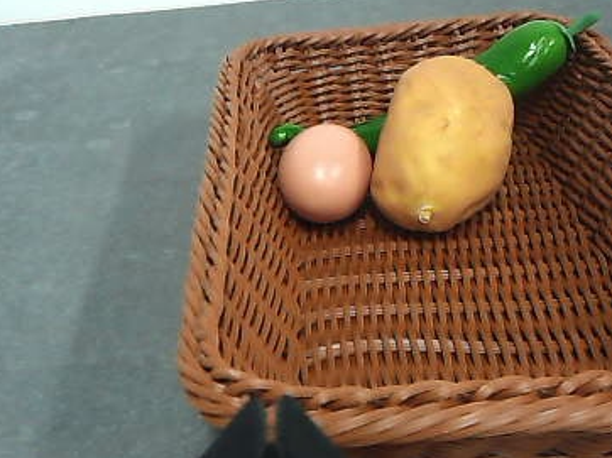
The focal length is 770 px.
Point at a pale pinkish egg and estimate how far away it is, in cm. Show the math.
Location: (325, 173)
Edge pixels: (278, 173), (371, 173)
Span in pixels = 371 − 278 = 93 px
Physical span ≈ 4.2 cm
Distance from the camera = focal length × physical span ÷ span in pixels = 770 × 4.2 ÷ 93 = 34.8 cm
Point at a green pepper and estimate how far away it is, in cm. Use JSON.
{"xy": [528, 54], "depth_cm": 38.9}
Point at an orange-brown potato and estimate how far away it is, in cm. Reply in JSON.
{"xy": [443, 141], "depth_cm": 31.1}
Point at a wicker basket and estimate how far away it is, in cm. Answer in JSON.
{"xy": [259, 320], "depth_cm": 27.1}
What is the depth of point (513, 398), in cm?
19.6
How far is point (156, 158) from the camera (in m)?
0.46
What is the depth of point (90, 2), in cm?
70.5
